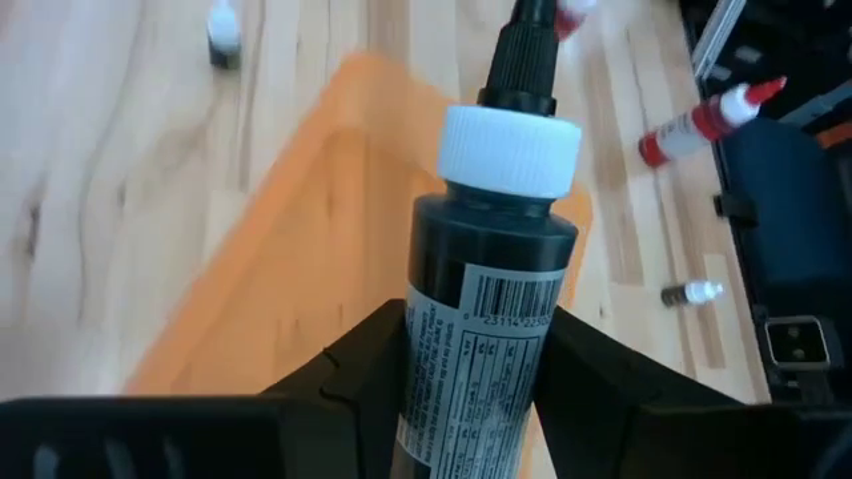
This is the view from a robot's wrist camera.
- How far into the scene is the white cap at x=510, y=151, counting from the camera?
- Approx. 7.8 centimetres
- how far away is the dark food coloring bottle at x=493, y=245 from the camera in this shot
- Approx. 7.8 centimetres
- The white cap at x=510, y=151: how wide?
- Approx. 1.5 centimetres
